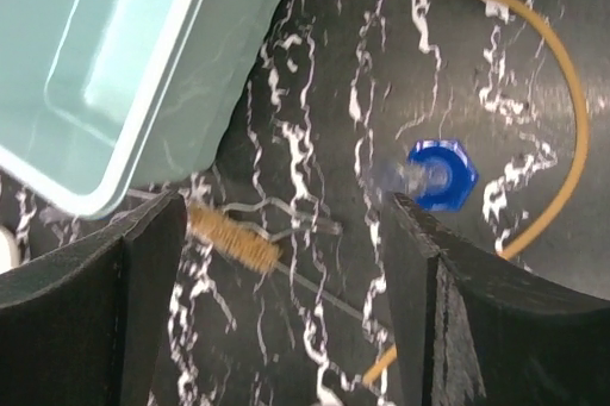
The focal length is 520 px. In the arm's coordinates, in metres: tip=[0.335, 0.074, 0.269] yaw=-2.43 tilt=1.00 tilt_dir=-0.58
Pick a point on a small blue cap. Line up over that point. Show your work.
Small blue cap: pixel (441, 175)
Spot straight below the gripper: (427, 187)
Offset right in the image ≈ 0.010 m
Offset up in the image ≈ 0.009 m
Image right, in the arm's axes = (cos(yaw), sin(yaw)) = (cos(-2.43), sin(-2.43)) = (-0.757, -0.653)
Image up, in the arm's axes = (-sin(yaw), cos(yaw)) = (0.653, -0.757)
Move = offset right × image right + offset up × image up = 0.010 × (-0.757, -0.653) + 0.009 × (0.653, -0.757) = (-0.002, -0.013) m
Goal = tip + move = (0.335, 0.074) + (-0.002, -0.013) = (0.333, 0.061) m
Distance to move = √((-0.002)² + (-0.013)²) = 0.013 m
Already lined up (within 0.02 m)? 0.013 < 0.02, so yes
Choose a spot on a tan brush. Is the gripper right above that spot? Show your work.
Tan brush: pixel (231, 238)
Spot straight below the gripper: (427, 187)
Offset right in the image ≈ -0.158 m
Offset up in the image ≈ -0.041 m
Image right, in the arm's axes = (cos(yaw), sin(yaw)) = (cos(-2.43), sin(-2.43)) = (-0.757, -0.653)
Image up, in the arm's axes = (-sin(yaw), cos(yaw)) = (0.653, -0.757)
Move = offset right × image right + offset up × image up = -0.158 × (-0.757, -0.653) + (-0.041) × (0.653, -0.757) = (0.093, 0.134) m
Goal = tip + move = (0.335, 0.074) + (0.093, 0.134) = (0.428, 0.208) m
Distance to move = √(0.093² + 0.134²) = 0.163 m
Lined up (within 0.02 m)? 0.163 ≥ 0.02, so no
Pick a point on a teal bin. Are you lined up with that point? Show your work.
Teal bin: pixel (74, 6)
Spot straight below the gripper: (427, 187)
Offset right in the image ≈ -0.302 m
Offset up in the image ≈ 0.166 m
Image right, in the arm's axes = (cos(yaw), sin(yaw)) = (cos(-2.43), sin(-2.43)) = (-0.757, -0.653)
Image up, in the arm's axes = (-sin(yaw), cos(yaw)) = (0.653, -0.757)
Move = offset right × image right + offset up × image up = -0.302 × (-0.757, -0.653) + 0.166 × (0.653, -0.757) = (0.337, 0.072) m
Goal = tip + move = (0.335, 0.074) + (0.337, 0.072) = (0.672, 0.146) m
Distance to move = √(0.337² + 0.072²) = 0.345 m
Lined up (within 0.02 m)? 0.345 ≥ 0.02, so no
